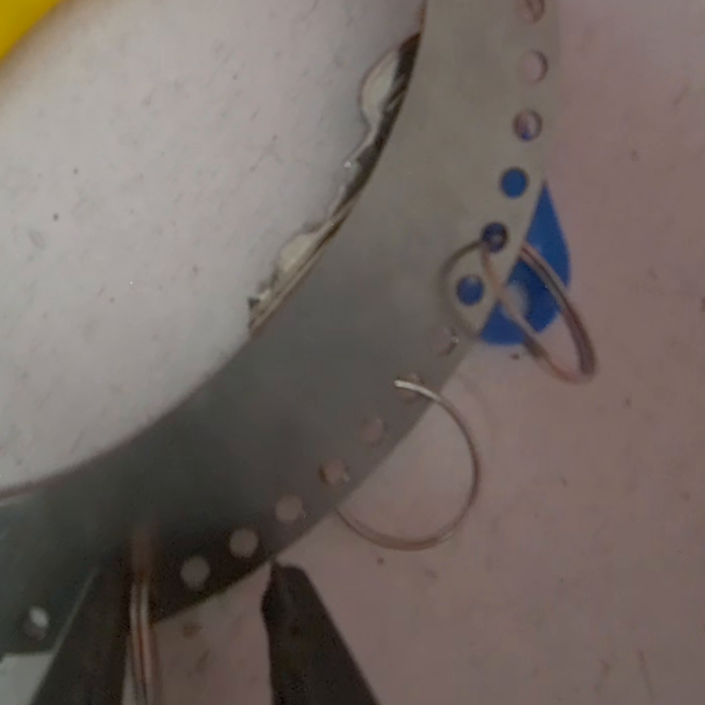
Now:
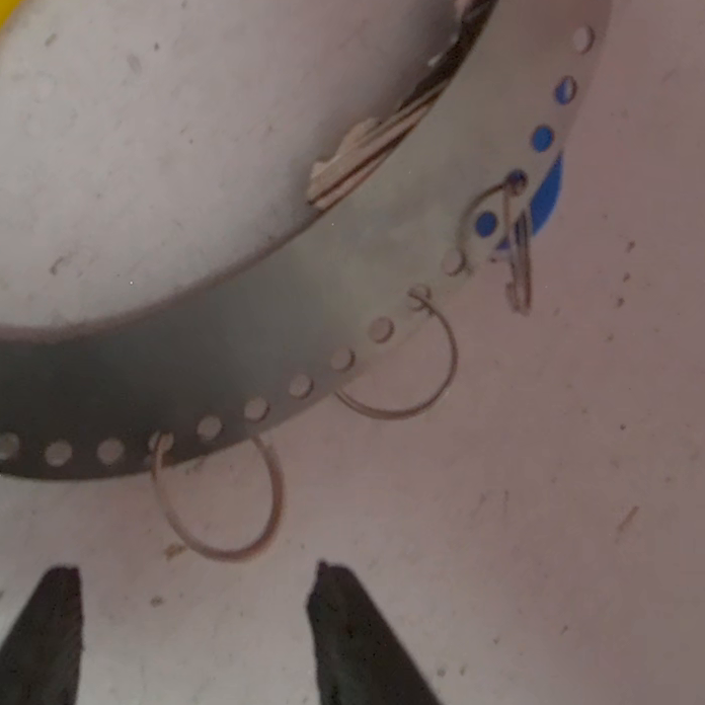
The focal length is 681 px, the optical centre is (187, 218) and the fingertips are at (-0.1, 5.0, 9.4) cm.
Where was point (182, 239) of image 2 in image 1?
[124, 404]
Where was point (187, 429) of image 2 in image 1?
[169, 576]
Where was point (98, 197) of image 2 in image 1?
[25, 376]
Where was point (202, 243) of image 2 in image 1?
[146, 403]
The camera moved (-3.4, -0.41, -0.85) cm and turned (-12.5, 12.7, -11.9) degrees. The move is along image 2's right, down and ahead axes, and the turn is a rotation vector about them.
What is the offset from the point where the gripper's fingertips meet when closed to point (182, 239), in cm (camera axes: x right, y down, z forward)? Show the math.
Same point in image 1: (124, 404)
Lens distortion: small
Corrected for the turn = (124, 404) rotated by (12.5, -12.7, 11.9) degrees = (-52, 224)
Shift in x = -52 − 182 = -234 px
Pixels from centre = -52 − 187 = -239 px
Depth = (focal length × move right − pixels from centre × move ahead) / shift = (681 × (-3.4) − (-239) × (-0.85)) / (-234) = (-2315.4 − 203.15) / (-234) = -2518.55 / (-234) = 10.8 cm
Right of the camera = (x − centre x) × depth / focal length = (182 − 187) × 10.8 / 681 = -0.1 cm
Down from the camera = (y − centre y) × depth / focal length = (239 − 218) × 10.8 / 681 = 0.3 cm
Offset = (right, down, depth) − fingertips = (-0.1, 0.3, 10.8) − (-0.1, 5.0, 9.4) = (0.0, -4.7, 1.4) cm
Would closing now pinch that exact spot? no
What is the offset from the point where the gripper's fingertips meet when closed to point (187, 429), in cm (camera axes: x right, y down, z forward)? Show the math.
Same point in image 1: (169, 576)
Lens distortion: small
Corrected for the turn = (169, 576) rotated by (12.5, -12.7, 11.9) degrees = (-33, 388)
Shift in x = -33 − 187 = -220 px
Pixels from centre = -33 − 187 = -220 px
Depth = (focal length × move right − pixels from centre × move ahead) / shift = (681 × (-3.4) − (-220) × (-0.85)) / (-220) = (-2315.4 − 187) / (-220) = -2502.4 / (-220) = 11.4 cm
Right of the camera ≈ 0.0 cm
Down from the camera ≈ 3.3 cm
Offset = (right, down, depth) − fingertips = (0.0, 3.3, 11.4) − (-0.1, 5.0, 9.4) = (0.1, -1.7, 2.0) cm
Would closing now pinch that exact spot? no
